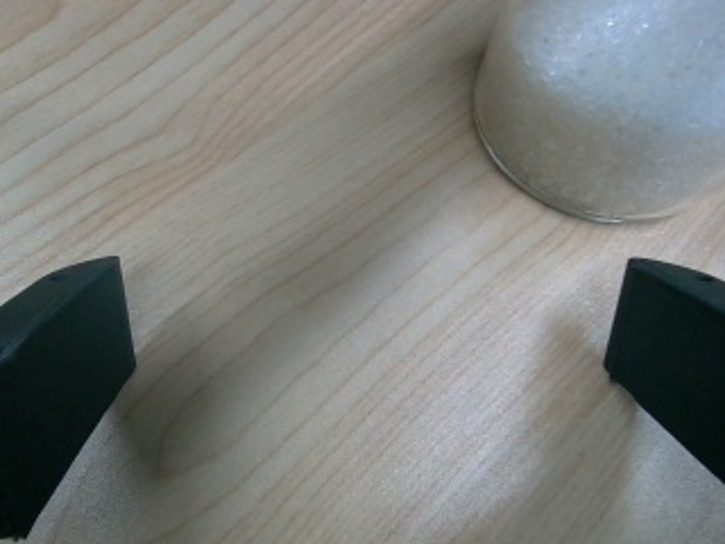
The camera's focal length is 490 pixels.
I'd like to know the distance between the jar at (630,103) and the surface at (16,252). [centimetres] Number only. 16.8
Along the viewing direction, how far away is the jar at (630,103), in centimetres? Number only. 11.4
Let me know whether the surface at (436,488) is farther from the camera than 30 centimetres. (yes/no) no
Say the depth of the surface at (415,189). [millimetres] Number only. 155
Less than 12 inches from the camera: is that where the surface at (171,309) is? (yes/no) yes
